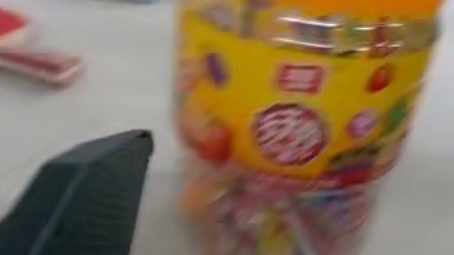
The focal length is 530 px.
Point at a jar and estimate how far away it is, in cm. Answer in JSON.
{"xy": [308, 51], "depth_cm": 21.2}
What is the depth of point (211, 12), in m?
0.223
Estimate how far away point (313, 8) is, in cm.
20.4
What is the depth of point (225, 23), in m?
0.220
